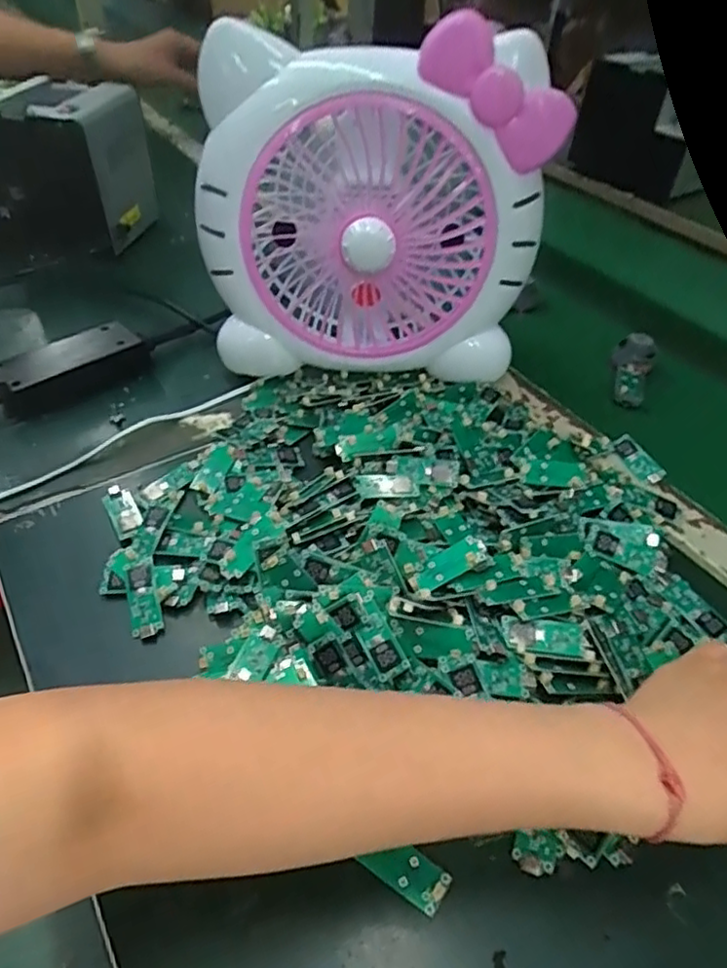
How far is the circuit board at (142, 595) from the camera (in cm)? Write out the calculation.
Edge pixels: (138, 563), (150, 639)
True size ≈ 4.7 cm
Size in pixels = √((150 − 138)² + (639 − 563)²) = 77 px
Focal length ≈ 640 px
Depth = focal length × true size / size in pixels = 640 × 4.7 / 77 = 39.1 cm
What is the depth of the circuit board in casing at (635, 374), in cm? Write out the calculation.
Edge pixels: (641, 332), (620, 406)
True size ≈ 6.9 cm
Size in pixels = √((641 − 620)² + (406 − 332)²) = 77 px
Depth = focal length × true size / size in pixels = 640 × 6.9 / 77 = 57.4 cm
